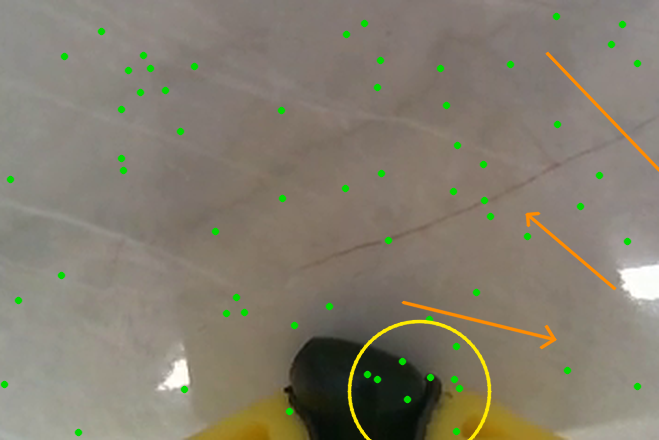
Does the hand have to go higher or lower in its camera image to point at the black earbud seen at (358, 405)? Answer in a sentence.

I'd say up.

